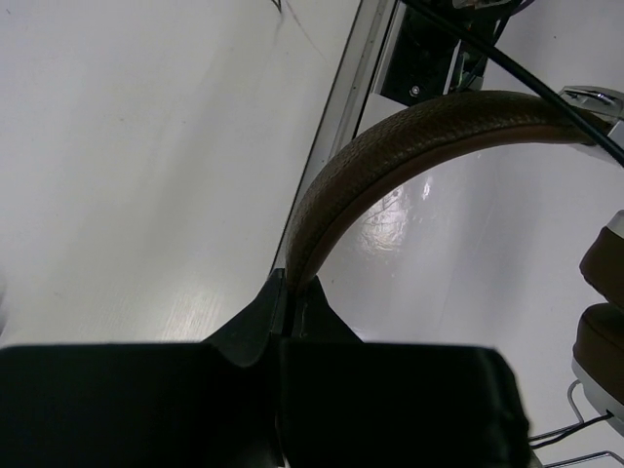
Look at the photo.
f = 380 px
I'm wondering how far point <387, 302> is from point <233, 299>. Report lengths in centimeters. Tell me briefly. Between point <233, 299> and point <387, 302>, the distance is 16.0 cm.
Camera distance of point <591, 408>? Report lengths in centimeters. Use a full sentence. From the look of it, point <591, 408> is 42.7 cm from the camera.
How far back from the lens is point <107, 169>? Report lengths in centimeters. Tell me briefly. The scene depth at point <107, 169> is 38.4 cm.
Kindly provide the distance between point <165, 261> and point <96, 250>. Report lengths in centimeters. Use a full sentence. Measured in 3D, the distance from point <165, 261> to point <96, 250> is 6.6 cm.
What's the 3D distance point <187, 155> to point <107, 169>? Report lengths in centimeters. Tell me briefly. From point <187, 155> to point <107, 169> it is 8.0 cm.
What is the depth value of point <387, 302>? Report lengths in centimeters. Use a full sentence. In this image, the depth of point <387, 302> is roughly 40.6 cm.
